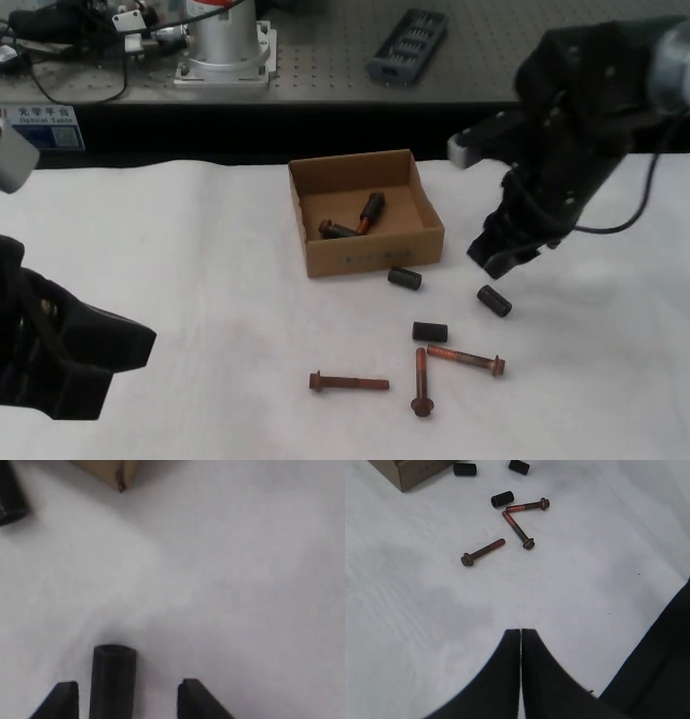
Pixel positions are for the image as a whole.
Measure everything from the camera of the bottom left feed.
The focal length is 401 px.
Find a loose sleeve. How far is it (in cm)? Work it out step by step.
Location: (111, 686)
Opposite edges: (90, 691), (134, 694)
Size in the image = √((134 - 90)² + (694 - 691)²) = 44 px
True size ≈ 1.8 cm
Depth = focal length × true size / size in the image = 401 × 1.8 / 44 = 16.4 cm
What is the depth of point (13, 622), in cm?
17.5
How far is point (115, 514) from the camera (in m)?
0.17
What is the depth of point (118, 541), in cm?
17.3
